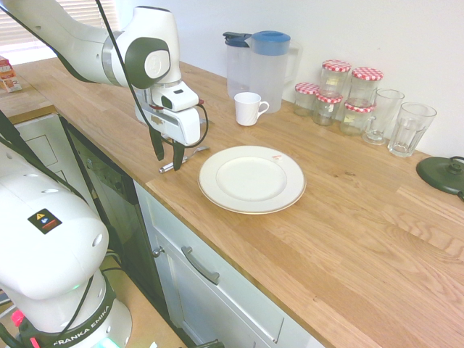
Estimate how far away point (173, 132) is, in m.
0.626
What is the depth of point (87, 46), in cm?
47.3
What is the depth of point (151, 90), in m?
0.577
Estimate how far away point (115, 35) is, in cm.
46.5
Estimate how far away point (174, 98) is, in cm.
56.5
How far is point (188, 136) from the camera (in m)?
0.599
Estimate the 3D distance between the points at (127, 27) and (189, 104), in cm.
16.9
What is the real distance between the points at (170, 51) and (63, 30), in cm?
16.9
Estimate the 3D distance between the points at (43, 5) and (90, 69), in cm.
10.6
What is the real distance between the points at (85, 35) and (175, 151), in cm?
28.5
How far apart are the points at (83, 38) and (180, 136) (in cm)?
24.4
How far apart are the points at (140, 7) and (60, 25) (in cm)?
13.6
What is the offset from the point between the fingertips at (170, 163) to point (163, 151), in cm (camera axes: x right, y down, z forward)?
-2.0, -3.3, 1.3
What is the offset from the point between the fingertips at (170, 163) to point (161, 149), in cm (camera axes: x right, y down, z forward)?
-2.4, -3.6, 0.6
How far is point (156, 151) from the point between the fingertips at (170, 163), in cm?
4.7
